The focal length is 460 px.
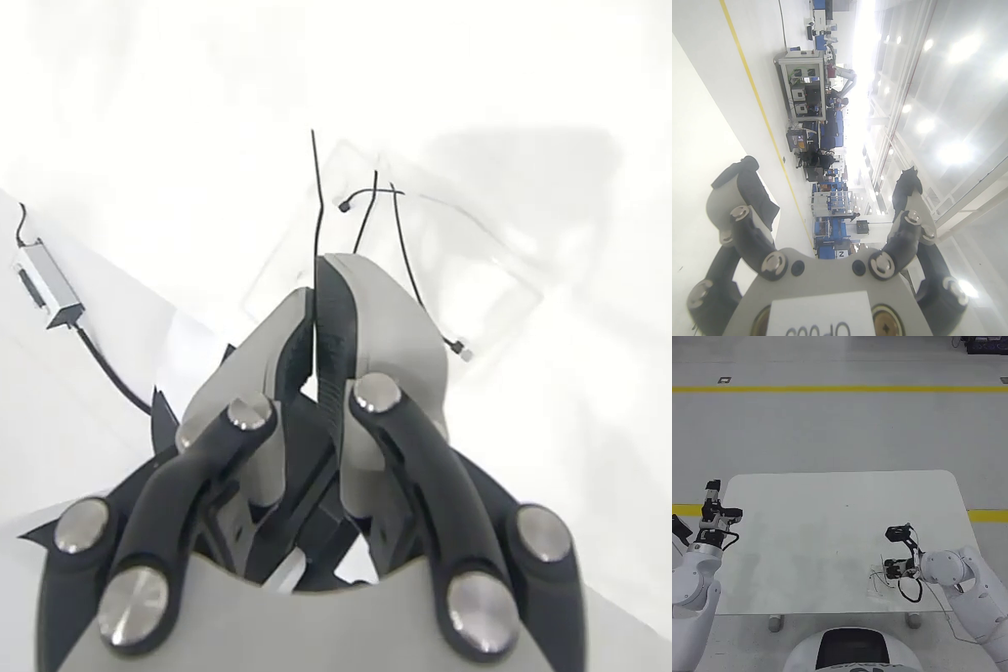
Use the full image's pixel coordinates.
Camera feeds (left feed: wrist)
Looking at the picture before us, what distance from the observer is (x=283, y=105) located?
21.5 centimetres

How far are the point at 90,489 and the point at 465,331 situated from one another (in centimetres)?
183.8

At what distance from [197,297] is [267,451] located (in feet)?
0.699

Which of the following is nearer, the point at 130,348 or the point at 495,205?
the point at 495,205

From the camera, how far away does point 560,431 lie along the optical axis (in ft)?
0.696

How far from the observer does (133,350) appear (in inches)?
53.02

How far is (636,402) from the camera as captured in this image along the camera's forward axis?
0.638ft

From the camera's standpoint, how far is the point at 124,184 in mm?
279

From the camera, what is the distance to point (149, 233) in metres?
0.282

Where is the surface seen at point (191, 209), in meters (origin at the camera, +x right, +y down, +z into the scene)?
(-0.087, -0.077, 0.261)

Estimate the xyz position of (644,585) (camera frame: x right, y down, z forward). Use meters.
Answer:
(0.132, 0.105, 0.220)

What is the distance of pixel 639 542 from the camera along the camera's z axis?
0.214m

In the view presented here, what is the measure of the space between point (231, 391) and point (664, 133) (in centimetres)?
17.1

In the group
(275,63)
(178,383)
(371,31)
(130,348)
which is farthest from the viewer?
(130,348)

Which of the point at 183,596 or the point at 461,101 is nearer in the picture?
the point at 183,596

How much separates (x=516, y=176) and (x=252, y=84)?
0.137m

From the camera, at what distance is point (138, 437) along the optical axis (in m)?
1.470
